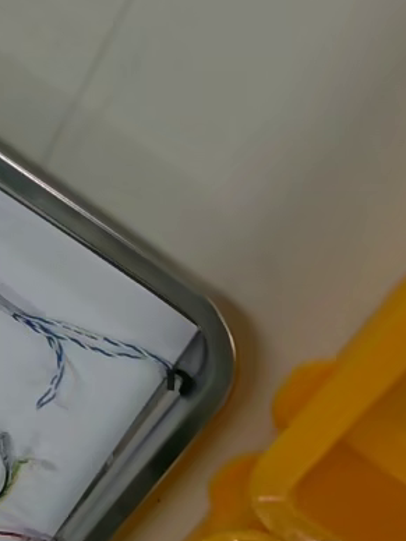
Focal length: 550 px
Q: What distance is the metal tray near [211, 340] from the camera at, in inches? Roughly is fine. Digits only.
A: 9
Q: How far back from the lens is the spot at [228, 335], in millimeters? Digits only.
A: 228
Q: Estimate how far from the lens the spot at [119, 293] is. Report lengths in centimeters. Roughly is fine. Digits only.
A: 26
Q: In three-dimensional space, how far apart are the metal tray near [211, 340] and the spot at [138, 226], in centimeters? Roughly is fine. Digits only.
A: 6
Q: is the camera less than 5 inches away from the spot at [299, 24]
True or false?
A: False
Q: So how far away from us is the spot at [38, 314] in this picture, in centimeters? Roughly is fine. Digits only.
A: 27
